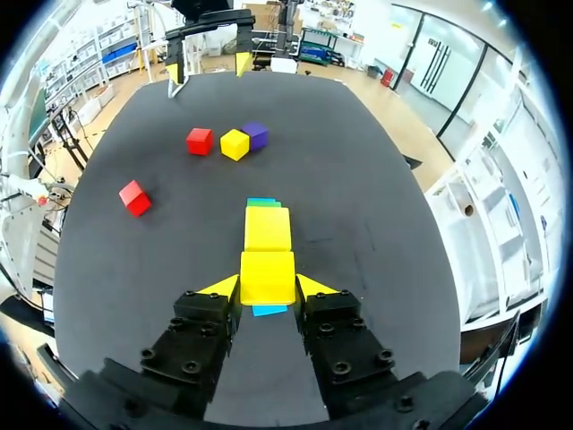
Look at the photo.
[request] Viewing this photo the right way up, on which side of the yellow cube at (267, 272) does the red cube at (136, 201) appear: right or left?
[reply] left
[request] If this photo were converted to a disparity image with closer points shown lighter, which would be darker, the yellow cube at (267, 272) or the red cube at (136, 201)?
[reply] the red cube
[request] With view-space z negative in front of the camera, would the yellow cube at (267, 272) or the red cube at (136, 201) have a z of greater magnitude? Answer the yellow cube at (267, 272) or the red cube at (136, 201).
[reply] the red cube
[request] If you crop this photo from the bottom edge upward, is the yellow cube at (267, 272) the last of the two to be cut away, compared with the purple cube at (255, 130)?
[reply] no
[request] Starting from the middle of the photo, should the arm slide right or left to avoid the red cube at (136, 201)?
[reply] right
